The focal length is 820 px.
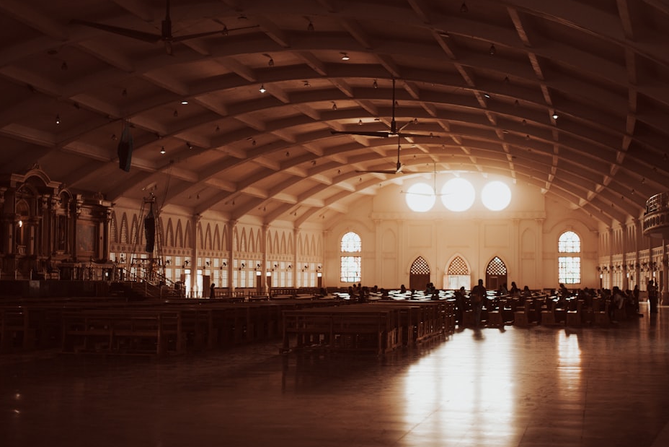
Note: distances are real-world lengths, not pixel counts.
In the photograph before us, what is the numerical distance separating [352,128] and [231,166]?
6141 millimetres

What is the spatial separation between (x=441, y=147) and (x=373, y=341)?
2783 centimetres

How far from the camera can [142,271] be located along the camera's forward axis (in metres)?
39.7

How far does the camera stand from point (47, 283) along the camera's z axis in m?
27.4

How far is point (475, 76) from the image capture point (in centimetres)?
2725

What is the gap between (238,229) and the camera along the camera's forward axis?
163 feet

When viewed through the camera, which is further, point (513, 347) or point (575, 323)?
point (575, 323)

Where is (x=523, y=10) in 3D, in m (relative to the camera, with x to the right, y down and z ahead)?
(4.01, -4.53, 17.50)

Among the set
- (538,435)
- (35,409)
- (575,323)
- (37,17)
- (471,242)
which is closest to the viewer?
(538,435)

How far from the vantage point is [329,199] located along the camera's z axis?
54.5 metres

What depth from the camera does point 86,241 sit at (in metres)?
34.1

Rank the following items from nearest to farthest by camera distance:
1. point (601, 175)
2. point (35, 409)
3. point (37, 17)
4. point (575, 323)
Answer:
point (35, 409) < point (37, 17) < point (575, 323) < point (601, 175)

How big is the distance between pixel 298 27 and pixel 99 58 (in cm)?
610

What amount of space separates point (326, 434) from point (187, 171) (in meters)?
33.3

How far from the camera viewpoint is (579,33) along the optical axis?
20.1m

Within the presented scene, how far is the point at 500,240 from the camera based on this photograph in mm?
55745

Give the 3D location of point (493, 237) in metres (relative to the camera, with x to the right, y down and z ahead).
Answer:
(10.80, 0.98, 55.84)

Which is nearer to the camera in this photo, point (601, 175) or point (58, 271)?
point (58, 271)

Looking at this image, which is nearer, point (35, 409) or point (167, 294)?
point (35, 409)

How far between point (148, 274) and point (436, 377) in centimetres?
2929

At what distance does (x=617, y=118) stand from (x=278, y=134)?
611 inches

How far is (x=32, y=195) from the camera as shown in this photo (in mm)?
30303

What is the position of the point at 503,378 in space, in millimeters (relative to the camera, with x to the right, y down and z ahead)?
(2271, 2072, 11039)
